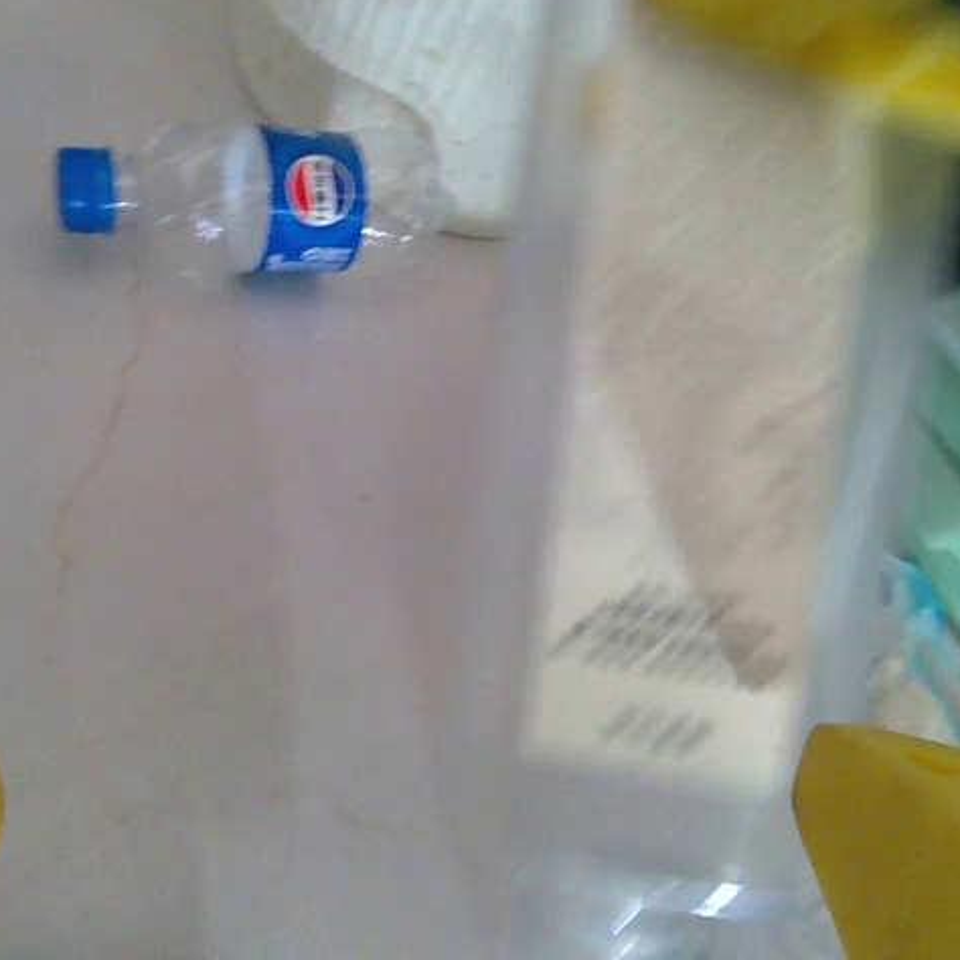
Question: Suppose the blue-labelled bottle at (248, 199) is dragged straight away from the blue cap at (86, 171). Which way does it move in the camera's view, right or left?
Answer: right

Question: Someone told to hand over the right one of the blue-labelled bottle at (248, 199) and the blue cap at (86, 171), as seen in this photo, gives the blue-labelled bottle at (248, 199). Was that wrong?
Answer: no

